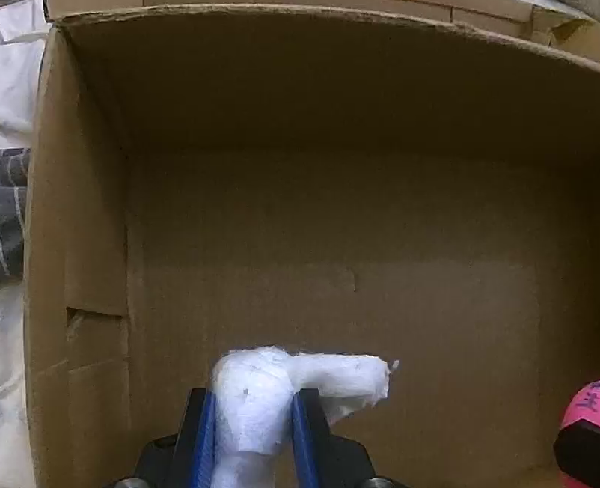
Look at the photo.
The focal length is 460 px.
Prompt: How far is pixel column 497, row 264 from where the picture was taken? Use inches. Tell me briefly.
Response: Roughly 9.1 inches.

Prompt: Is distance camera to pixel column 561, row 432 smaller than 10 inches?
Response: Yes.

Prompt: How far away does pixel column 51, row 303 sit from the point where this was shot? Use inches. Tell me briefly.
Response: About 4.3 inches.

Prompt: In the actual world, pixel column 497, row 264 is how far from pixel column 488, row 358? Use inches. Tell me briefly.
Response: About 1.9 inches.

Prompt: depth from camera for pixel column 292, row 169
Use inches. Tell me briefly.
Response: It's about 8.7 inches away.

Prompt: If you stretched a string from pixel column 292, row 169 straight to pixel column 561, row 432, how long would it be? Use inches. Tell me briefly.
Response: Around 6.4 inches.

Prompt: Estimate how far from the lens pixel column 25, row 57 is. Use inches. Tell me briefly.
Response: 12.7 inches or so.

